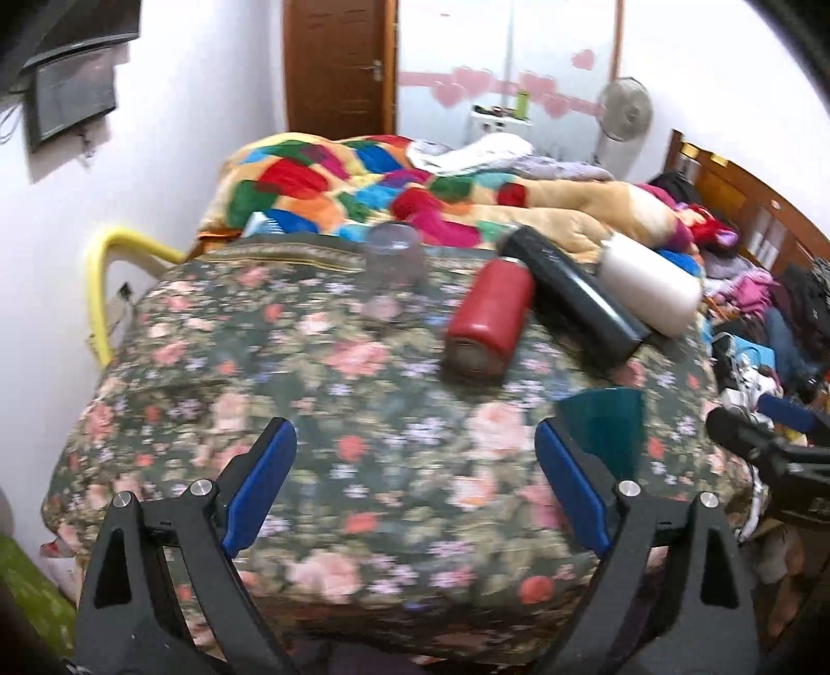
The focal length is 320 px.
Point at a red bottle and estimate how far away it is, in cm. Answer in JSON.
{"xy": [485, 329], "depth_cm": 23.8}
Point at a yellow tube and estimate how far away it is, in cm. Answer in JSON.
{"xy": [165, 252], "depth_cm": 99.3}
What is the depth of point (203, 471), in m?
0.246
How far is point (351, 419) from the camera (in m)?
0.248
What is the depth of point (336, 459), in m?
0.224
